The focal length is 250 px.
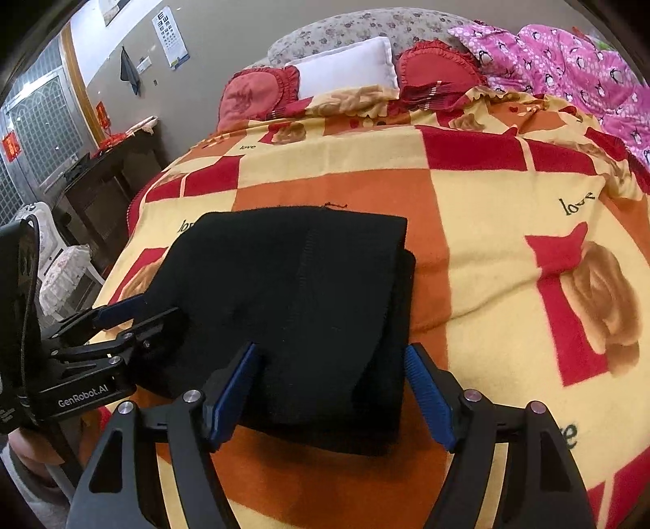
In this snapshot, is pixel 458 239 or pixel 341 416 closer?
pixel 341 416

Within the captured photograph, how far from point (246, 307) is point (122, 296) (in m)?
0.279

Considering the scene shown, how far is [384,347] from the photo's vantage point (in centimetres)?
11.2

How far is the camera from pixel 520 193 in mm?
198

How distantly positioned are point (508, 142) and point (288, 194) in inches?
10.82

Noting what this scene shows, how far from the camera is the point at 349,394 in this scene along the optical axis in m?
0.095

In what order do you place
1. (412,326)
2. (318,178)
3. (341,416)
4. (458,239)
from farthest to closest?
(318,178), (458,239), (412,326), (341,416)

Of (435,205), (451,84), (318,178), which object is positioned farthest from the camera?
(451,84)

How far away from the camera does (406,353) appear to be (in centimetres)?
11.2

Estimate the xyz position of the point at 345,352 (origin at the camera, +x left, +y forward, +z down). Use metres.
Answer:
(-0.007, 0.107, 0.032)

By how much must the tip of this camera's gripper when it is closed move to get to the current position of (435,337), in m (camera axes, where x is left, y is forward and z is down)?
(-0.066, 0.016, 0.000)

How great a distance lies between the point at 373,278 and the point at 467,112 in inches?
27.97

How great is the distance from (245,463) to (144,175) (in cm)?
241.5

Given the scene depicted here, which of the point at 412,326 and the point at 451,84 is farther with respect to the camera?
the point at 451,84

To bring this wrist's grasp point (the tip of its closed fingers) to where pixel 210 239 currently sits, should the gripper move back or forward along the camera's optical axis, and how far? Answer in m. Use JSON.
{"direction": "forward", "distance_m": 0.040}

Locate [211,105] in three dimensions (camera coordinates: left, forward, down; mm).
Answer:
(728, 1144, -1077)

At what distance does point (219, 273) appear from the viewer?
0.155 metres

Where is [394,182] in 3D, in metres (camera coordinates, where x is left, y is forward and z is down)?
(-0.069, 0.245, -0.103)

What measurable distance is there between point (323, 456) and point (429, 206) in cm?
22.5

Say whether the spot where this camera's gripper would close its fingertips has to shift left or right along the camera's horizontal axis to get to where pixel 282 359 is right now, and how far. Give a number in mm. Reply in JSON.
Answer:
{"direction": "left", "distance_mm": 23}

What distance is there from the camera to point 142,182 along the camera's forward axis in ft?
5.551

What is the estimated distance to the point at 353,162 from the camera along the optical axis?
0.862 feet

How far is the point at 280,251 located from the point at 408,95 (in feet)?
2.331

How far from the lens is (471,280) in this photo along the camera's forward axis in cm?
16.2

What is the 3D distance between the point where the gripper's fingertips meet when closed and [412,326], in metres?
0.057

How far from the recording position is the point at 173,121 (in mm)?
1249
